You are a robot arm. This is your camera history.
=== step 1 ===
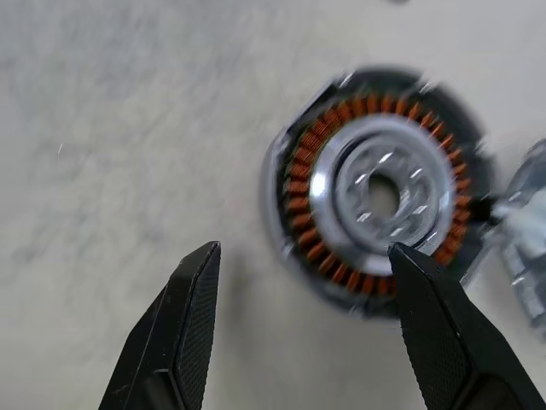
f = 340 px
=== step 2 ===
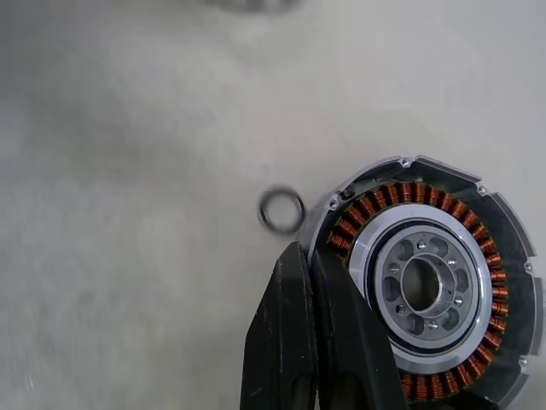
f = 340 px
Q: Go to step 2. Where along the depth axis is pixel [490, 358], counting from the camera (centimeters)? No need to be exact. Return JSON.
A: {"result_cm": 11}
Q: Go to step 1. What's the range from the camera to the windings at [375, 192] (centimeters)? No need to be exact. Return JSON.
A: {"result_cm": 13}
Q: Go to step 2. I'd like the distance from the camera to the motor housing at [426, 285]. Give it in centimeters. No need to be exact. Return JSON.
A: {"result_cm": 11}
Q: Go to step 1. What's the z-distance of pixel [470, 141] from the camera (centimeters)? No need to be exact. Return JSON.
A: {"result_cm": 13}
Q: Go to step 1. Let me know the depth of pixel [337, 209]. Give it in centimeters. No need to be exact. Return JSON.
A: {"result_cm": 12}
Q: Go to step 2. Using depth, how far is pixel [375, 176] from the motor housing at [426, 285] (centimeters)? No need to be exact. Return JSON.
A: {"result_cm": 4}
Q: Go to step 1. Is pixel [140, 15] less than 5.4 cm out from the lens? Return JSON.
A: {"result": false}
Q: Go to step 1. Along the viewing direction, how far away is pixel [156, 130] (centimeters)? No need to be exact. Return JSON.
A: {"result_cm": 13}
